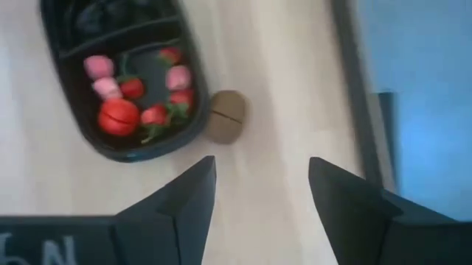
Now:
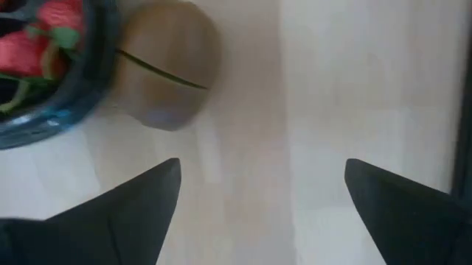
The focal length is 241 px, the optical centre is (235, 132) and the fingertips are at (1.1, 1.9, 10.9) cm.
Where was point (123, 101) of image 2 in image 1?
[209, 133]
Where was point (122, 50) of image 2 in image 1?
[212, 109]
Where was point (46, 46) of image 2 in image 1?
[169, 112]
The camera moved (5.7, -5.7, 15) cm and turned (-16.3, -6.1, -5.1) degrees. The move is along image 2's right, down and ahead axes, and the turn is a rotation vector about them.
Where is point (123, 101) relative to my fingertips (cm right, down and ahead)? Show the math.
Match in image 1: (209, 133)
Lens distortion: small
Without the rotation = (209, 133) rotated by (16.3, 6.1, 5.1) degrees = (238, 62)
Parallax in x = 238 - 123 = 115 px
Pixels from centre = 238 - 235 = 3 px
Depth = (focal length * move right - pixels from centre * move ahead) / parallax = (241 * 5.7 - 3 * 15) / 115 = (1373.7 - 45) / 115 = 1328.7 / 115 = 11.6 cm
Right of the camera = (x - centre x) * depth / focal length = (123 - 235) * 11.6 / 241 = -5.4 cm
Down from the camera = (y - centre y) * depth / focal length = (101 - 132) * 11.6 / 241 = -1.5 cm
Offset = (right, down, depth) - fingertips = (-5.4, -1.5, 11.6) - (1.1, 1.9, 10.9) = (-6.5, -3.4, 0.7) cm
Is that point where the fingertips would close? no
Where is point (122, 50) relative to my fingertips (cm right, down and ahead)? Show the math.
Match in image 1: (212, 109)
Lens distortion: small
Without the rotation = (212, 109) rotated by (16.3, 6.1, 5.1) degrees = (243, 35)
Parallax in x = 243 - 122 = 121 px
Pixels from centre = 243 - 235 = 8 px
Depth = (focal length * move right - pixels from centre * move ahead) / parallax = (241 * 5.7 - 8 * 15) / 121 = (1373.7 - 120) / 121 = 1253.7 / 121 = 10.4 cm
Right of the camera = (x - centre x) * depth / focal length = (122 - 235) * 10.4 / 241 = -4.9 cm
Down from the camera = (y - centre y) * depth / focal length = (50 - 132) * 10.4 / 241 = -3.5 cm
Offset = (right, down, depth) - fingertips = (-4.9, -3.5, 10.4) - (1.1, 1.9, 10.9) = (-6.0, -5.4, -0.5) cm
Is that point where the fingertips would close? no
